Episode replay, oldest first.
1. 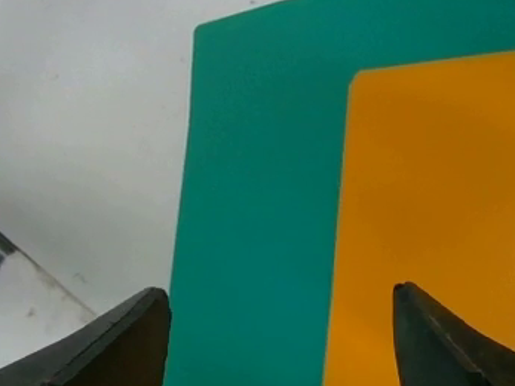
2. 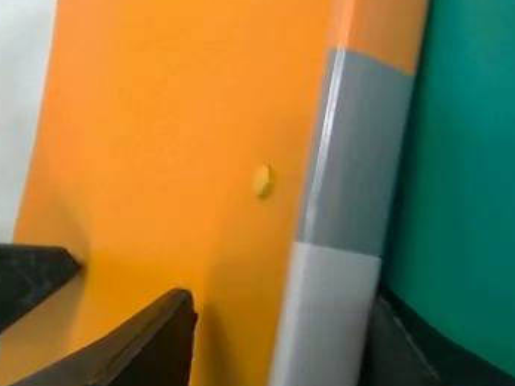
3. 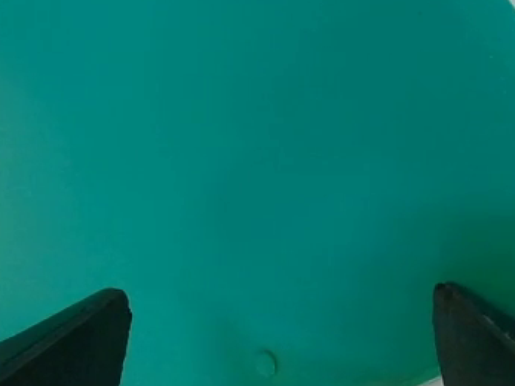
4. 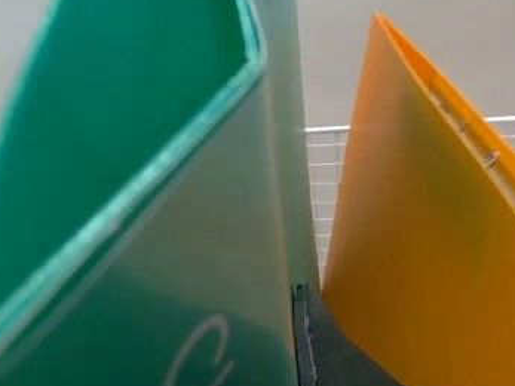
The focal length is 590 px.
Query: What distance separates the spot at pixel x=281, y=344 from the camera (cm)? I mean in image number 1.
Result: The distance from the camera to the spot at pixel x=281, y=344 is 28.6 centimetres.
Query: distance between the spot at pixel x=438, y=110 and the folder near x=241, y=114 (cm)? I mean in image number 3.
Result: Measured in 3D, the distance from the spot at pixel x=438, y=110 to the folder near x=241, y=114 is 6.2 centimetres.
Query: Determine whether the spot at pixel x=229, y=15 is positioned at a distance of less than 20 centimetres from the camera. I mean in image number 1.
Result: Nope.
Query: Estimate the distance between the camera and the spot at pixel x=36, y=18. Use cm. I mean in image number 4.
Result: The distance from the camera to the spot at pixel x=36, y=18 is 40.4 centimetres.
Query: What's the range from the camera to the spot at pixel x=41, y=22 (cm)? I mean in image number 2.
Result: The camera is separated from the spot at pixel x=41, y=22 by 33.6 centimetres.
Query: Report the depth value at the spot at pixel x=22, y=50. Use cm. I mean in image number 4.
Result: From where the picture was taken, the spot at pixel x=22, y=50 is about 41.6 centimetres away.
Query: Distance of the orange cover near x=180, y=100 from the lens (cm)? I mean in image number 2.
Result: Relative to the camera, the orange cover near x=180, y=100 sits at a depth of 19.4 centimetres.
